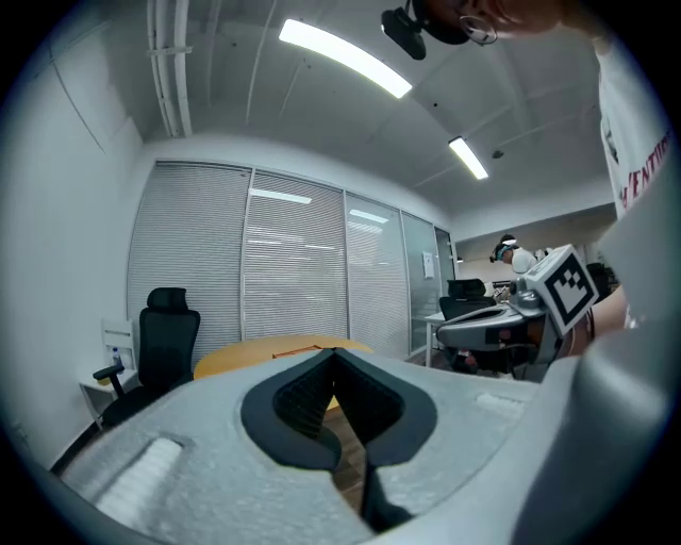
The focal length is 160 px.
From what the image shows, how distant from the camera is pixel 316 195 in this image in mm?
1786

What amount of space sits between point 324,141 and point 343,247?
161.9 centimetres

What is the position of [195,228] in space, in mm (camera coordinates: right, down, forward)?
(-1284, -376, 1125)

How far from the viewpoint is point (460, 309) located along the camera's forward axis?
1189mm

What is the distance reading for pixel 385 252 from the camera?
2.219 meters

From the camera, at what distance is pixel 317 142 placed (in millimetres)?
1886

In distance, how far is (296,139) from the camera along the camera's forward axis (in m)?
1.725

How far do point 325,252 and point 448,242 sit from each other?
343.3cm

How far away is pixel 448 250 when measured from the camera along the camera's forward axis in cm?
346.8

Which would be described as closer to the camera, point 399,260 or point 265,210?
point 265,210

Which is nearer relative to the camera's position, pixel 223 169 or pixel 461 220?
pixel 223 169

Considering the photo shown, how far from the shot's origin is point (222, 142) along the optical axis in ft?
4.140

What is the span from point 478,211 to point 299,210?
13.442ft

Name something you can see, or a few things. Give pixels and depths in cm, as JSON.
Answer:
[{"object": "table", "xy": [239, 359], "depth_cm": 75.5}]

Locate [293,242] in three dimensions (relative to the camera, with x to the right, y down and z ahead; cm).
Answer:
(-46.9, -28.8, 158.5)

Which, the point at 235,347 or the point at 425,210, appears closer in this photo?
the point at 235,347

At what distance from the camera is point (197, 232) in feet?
3.726

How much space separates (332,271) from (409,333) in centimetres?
159.6
